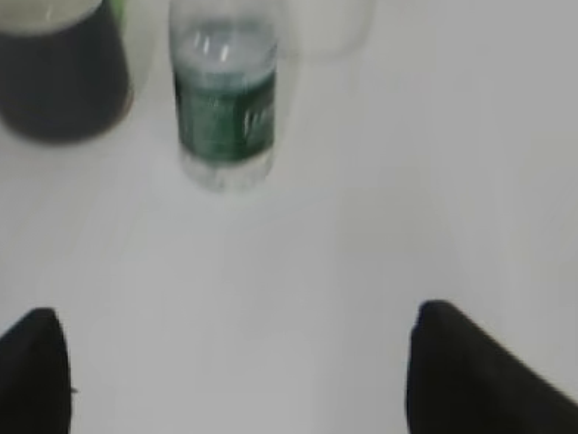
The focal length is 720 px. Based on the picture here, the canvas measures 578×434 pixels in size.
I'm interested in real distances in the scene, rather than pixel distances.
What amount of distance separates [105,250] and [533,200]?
9.67 inches

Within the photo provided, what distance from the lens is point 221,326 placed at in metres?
0.37

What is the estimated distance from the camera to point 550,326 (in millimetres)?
371

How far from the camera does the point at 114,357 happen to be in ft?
1.16

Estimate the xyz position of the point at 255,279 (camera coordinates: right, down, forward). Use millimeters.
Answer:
(-18, 34, 387)

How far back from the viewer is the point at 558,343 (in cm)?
36.5

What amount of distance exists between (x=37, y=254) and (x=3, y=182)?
64 mm

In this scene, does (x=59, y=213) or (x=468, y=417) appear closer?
(x=468, y=417)

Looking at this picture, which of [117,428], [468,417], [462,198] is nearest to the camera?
[468,417]

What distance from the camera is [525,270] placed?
393 mm

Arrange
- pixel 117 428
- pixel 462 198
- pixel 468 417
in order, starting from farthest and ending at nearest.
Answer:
pixel 462 198
pixel 117 428
pixel 468 417

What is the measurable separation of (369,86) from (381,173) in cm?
8.5

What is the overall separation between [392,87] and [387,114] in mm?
29

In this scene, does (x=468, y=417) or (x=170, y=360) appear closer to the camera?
(x=468, y=417)

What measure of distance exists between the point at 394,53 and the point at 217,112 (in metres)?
0.19

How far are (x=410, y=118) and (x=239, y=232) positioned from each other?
145 mm

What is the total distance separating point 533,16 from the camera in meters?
0.55

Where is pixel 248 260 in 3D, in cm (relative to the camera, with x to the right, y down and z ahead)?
(-2.2, 2.4, 39.5)

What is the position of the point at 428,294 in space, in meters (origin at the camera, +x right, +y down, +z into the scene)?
(0.072, 0.040, 0.382)

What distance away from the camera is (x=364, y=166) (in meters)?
0.44

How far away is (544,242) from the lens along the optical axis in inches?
15.99

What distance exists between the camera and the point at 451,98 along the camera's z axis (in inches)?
19.22
